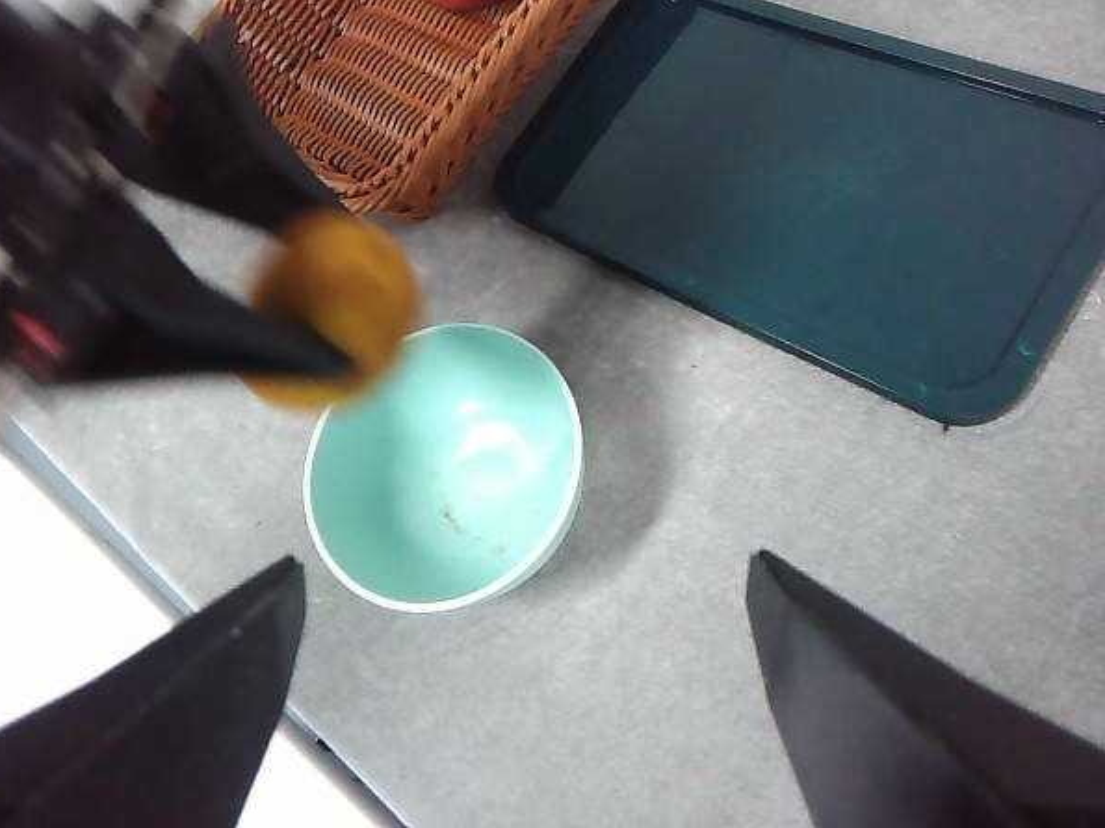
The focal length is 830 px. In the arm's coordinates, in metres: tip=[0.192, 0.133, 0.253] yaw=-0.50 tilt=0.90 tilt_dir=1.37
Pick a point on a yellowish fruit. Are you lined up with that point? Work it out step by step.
Yellowish fruit: at (335, 305)
Spot straight below the gripper: (728, 725)
Offset right in the picture ≈ -0.076 m
Offset up in the picture ≈ 0.094 m
Picture right, in the arm's axes = (cos(yaw), sin(yaw)) = (cos(-0.50), sin(-0.50)) = (0.878, -0.479)
Picture up, in the arm's axes = (-sin(yaw), cos(yaw)) = (0.479, 0.878)
Move = offset right * picture right + offset up * picture up = -0.076 * (0.878, -0.479) + 0.094 * (0.479, 0.878) = (-0.022, 0.119) m
Goal = tip + move = (0.192, 0.133) + (-0.022, 0.119) = (0.170, 0.252) m
Length of the move = sqrt((-0.022)^2 + 0.119^2) = 0.121 m
Lined up (within 0.02 m)? 0.121 >= 0.02, so no
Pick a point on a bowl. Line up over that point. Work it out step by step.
Bowl: at (446, 468)
Spot straight below the gripper: (728, 725)
Offset right in the picture ≈ -0.119 m
Offset up in the picture ≈ 0.114 m
Picture right, in the arm's axes = (cos(yaw), sin(yaw)) = (cos(-0.50), sin(-0.50)) = (0.878, -0.479)
Picture up, in the arm's axes = (-sin(yaw), cos(yaw)) = (0.479, 0.878)
Move = offset right * picture right + offset up * picture up = -0.119 * (0.878, -0.479) + 0.114 * (0.479, 0.878) = (-0.050, 0.157) m
Goal = tip + move = (0.192, 0.133) + (-0.050, 0.157) = (0.142, 0.290) m
Length of the move = sqrt((-0.050)^2 + 0.157^2) = 0.165 m
Already lined up (within 0.02 m)? 0.165 >= 0.02, so no
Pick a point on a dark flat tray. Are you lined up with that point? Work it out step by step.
Dark flat tray: at (818, 188)
Spot straight below the gripper: (728, 725)
Offset right in the picture ≈ 0.065 m
Offset up in the picture ≈ 0.228 m
Picture right, in the arm's axes = (cos(yaw), sin(yaw)) = (cos(-0.50), sin(-0.50)) = (0.878, -0.479)
Picture up, in the arm's axes = (-sin(yaw), cos(yaw)) = (0.479, 0.878)
Move = offset right * picture right + offset up * picture up = 0.065 * (0.878, -0.479) + 0.228 * (0.479, 0.878) = (0.166, 0.169) m
Goal = tip + move = (0.192, 0.133) + (0.166, 0.169) = (0.358, 0.302) m
Length of the move = sqrt(0.166^2 + 0.169^2) = 0.237 m
Lined up (within 0.02 m)? 0.237 >= 0.02, so no
